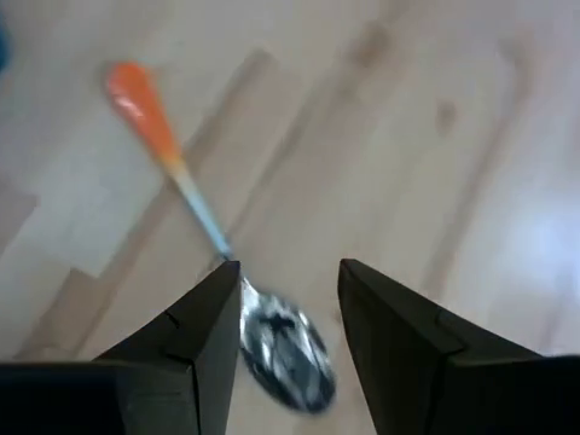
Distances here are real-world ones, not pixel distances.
**The spot at pixel column 556, row 283 from the spot at pixel column 80, row 146, distance? Answer in a sentence.**
As the crow flies, the spot at pixel column 556, row 283 to the spot at pixel column 80, row 146 is 32.4 cm.

**Which has the larger distance to the camera, the spot at pixel column 556, row 283 or the spot at pixel column 388, row 138? Answer in a sentence.**
Of the spot at pixel column 556, row 283 and the spot at pixel column 388, row 138, the one with the larger depth is the spot at pixel column 556, row 283.

**closest to cam between the spot at pixel column 80, row 146 and the spot at pixel column 303, row 400? Answer in a sentence.**
Measured from the camera, the closer of the spot at pixel column 80, row 146 and the spot at pixel column 303, row 400 is the spot at pixel column 80, row 146.

**What's the 3D distance the spot at pixel column 167, row 300 to the spot at pixel column 303, row 400? Answer in a sentence.**
The actual distance between the spot at pixel column 167, row 300 and the spot at pixel column 303, row 400 is close to 9.6 cm.

